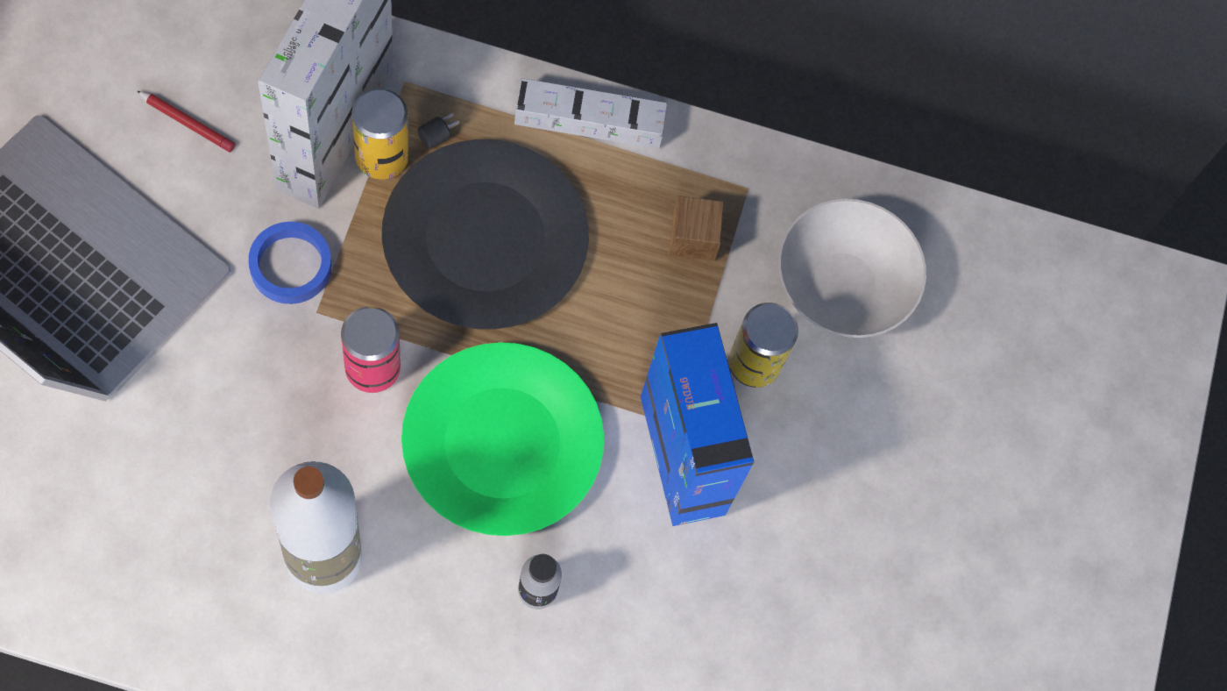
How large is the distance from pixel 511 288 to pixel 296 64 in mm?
402

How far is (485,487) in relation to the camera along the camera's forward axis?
2.303 meters

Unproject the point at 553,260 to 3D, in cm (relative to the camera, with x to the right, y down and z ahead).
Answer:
(-7.3, -10.3, 240.4)

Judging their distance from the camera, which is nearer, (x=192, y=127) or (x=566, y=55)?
(x=192, y=127)

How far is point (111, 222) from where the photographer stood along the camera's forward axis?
2.369 m

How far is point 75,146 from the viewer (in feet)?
7.872

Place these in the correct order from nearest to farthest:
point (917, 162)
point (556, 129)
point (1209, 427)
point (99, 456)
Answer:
point (99, 456) → point (556, 129) → point (917, 162) → point (1209, 427)

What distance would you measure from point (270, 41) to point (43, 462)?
0.605 m

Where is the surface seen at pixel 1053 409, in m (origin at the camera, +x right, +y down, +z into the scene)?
(0.539, 0.078, 2.407)

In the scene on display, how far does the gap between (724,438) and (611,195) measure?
455mm

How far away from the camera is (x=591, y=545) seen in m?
2.296

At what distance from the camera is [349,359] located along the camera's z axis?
225.3 centimetres

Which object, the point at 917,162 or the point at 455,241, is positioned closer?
the point at 455,241

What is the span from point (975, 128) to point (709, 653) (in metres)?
1.022

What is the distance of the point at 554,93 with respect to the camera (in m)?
2.448

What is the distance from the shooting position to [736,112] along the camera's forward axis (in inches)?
120.53

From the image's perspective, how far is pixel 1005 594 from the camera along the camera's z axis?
7.614 ft
